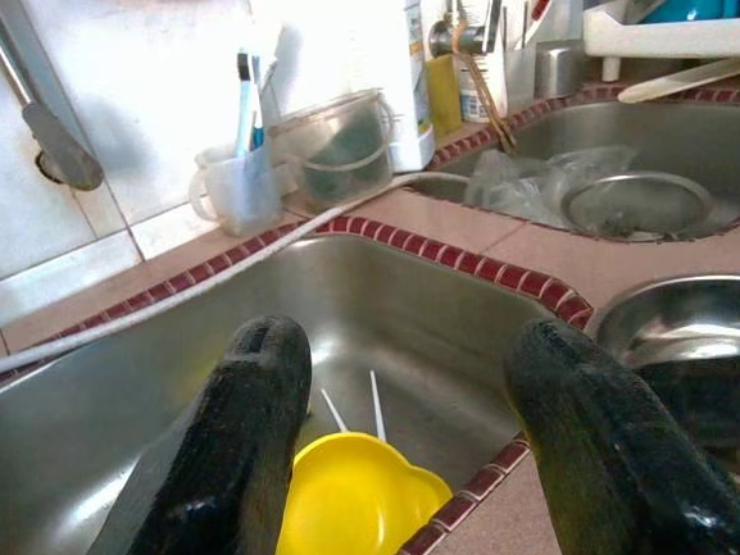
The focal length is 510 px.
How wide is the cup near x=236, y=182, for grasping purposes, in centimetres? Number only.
8.6
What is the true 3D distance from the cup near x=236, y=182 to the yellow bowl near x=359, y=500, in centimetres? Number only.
30.3
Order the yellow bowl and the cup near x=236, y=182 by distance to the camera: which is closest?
yellow bowl
